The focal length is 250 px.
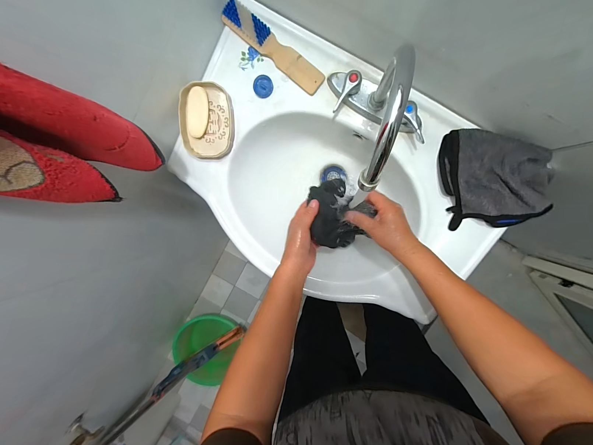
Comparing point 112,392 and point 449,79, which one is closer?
point 449,79

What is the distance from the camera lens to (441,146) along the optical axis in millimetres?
441

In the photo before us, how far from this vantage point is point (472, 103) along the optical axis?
0.421 m

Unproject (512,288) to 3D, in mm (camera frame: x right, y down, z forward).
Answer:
(976, 297, 1129)

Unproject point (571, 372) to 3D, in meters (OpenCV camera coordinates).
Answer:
(0.279, 0.153, 0.254)

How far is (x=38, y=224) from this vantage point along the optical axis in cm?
56.6

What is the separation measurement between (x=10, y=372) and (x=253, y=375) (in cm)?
70.8

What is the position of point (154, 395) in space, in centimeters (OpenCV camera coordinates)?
(-52.2, 63.5, 91.9)

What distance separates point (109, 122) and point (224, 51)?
0.290m

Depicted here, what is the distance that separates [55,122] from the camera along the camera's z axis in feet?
0.731

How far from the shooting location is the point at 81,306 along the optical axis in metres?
0.770

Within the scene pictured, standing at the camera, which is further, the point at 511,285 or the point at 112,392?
the point at 511,285

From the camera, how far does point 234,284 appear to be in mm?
1331

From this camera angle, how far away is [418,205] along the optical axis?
0.465m

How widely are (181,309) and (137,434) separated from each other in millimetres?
583

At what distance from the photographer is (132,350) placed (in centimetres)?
106.3

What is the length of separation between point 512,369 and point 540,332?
1.244 m

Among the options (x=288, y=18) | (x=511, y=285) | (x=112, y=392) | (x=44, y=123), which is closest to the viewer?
(x=44, y=123)

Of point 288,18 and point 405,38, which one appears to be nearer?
point 405,38

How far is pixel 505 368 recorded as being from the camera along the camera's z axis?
28.7cm

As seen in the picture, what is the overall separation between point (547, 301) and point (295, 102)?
1393 mm

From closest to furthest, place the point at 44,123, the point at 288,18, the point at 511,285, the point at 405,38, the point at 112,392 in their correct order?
the point at 44,123 → the point at 405,38 → the point at 288,18 → the point at 112,392 → the point at 511,285

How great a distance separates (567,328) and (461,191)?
1237 millimetres
